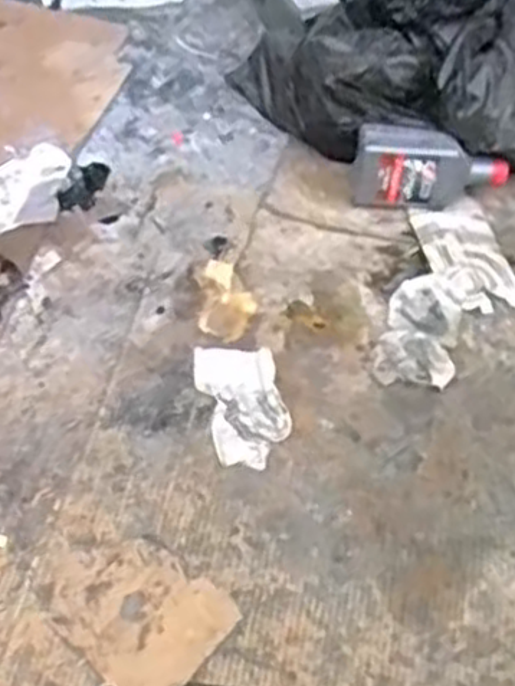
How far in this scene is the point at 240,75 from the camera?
1.666 meters

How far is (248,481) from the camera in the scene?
108.6 centimetres

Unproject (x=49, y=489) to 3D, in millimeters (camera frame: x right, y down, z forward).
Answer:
(-243, 172, 1052)

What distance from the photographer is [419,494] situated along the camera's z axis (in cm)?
109.2

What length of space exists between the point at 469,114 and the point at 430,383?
1.391 feet

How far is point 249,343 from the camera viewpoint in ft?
4.107

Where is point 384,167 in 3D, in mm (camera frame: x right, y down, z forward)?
(183, -250, 1421)

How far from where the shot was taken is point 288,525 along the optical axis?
1.045m

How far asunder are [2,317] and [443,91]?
703 mm

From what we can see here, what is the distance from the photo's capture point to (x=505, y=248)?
141.0 centimetres

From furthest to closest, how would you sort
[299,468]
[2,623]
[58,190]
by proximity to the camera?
[58,190]
[299,468]
[2,623]

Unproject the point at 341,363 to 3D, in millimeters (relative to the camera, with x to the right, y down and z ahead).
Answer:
(109, 30, 1233)

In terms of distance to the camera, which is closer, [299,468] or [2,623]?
[2,623]

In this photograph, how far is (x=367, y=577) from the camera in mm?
1007

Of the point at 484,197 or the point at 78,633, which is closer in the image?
the point at 78,633

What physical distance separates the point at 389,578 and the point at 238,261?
0.539 metres

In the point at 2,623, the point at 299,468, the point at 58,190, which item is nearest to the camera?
the point at 2,623

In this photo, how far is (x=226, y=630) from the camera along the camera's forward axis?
0.948m

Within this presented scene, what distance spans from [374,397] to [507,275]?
0.311 meters

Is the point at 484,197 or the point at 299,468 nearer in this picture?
the point at 299,468

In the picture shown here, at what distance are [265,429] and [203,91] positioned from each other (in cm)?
75.9

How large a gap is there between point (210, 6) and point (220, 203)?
2.033 feet

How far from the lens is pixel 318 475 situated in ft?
3.607
